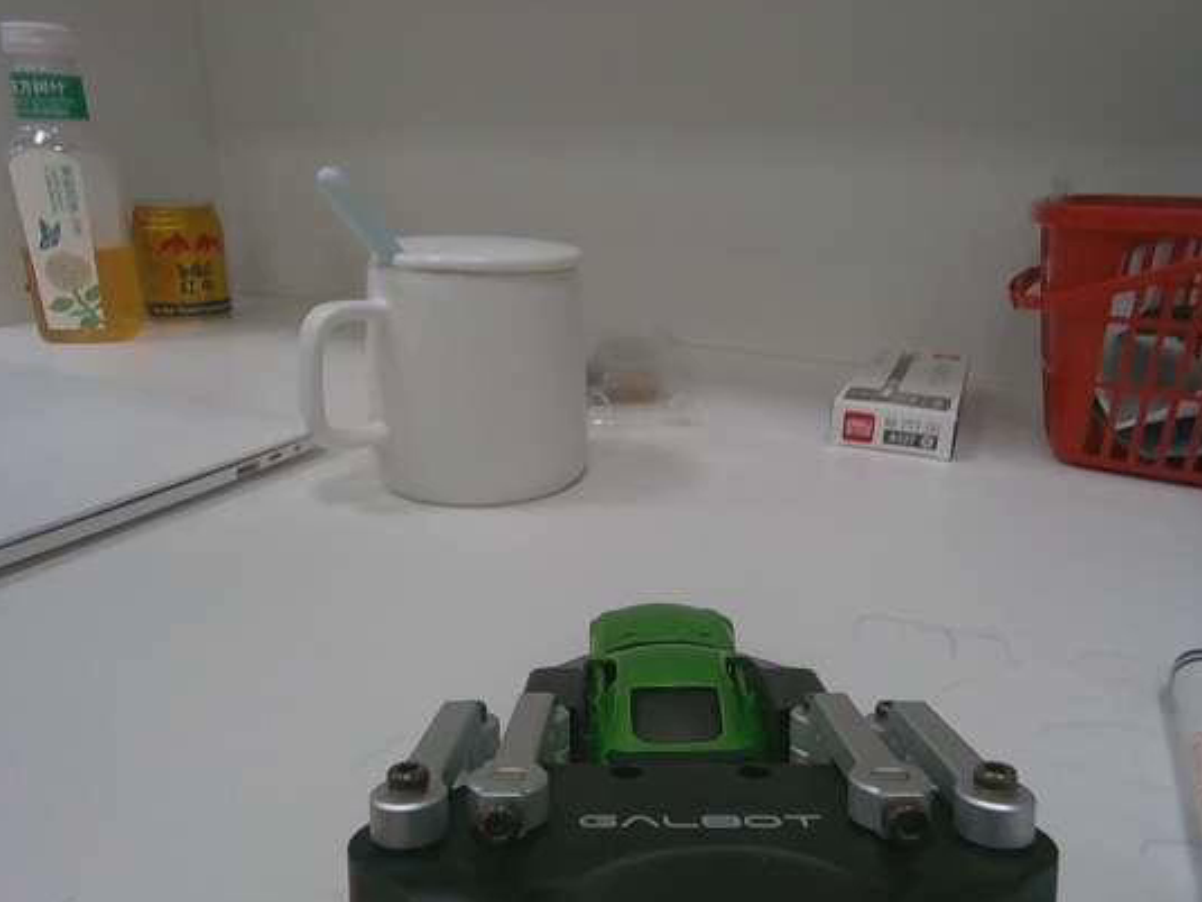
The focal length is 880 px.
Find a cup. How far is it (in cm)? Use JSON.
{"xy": [469, 321], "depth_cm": 32.2}
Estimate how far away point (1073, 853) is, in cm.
17.7
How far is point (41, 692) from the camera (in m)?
0.22
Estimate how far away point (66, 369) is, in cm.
54.2
